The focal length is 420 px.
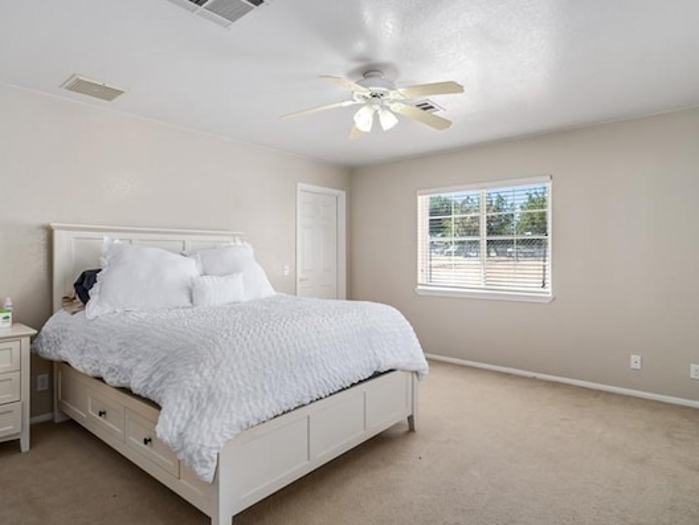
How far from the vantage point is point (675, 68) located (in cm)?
260

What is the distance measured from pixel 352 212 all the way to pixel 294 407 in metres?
3.80

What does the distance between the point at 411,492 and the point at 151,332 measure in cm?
158

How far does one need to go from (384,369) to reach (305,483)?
782 millimetres

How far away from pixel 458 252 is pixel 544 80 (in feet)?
7.32

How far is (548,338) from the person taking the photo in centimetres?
403

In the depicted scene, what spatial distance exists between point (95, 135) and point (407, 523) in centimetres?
344

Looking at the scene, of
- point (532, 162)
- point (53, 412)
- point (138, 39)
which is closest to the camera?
point (138, 39)

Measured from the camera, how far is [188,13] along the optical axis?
2.09 metres

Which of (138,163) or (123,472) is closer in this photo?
(123,472)

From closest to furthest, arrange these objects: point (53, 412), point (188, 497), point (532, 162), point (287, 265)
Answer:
point (188, 497)
point (53, 412)
point (532, 162)
point (287, 265)

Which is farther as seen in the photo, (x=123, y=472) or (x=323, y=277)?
(x=323, y=277)

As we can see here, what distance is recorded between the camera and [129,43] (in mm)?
2362

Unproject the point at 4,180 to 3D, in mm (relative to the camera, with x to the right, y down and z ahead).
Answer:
(-2346, -553, 2940)

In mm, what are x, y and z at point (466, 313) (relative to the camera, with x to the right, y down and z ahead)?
(1287, 561, 4589)

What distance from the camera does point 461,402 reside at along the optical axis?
3.44m

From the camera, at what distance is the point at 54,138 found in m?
3.15

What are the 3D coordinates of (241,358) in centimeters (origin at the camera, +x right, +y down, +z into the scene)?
(-48, 43, 189)

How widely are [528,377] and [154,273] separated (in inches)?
138

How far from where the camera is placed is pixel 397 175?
5180mm

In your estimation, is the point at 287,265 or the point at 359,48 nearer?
the point at 359,48

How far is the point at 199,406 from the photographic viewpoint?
173cm

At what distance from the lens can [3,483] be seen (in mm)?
2286
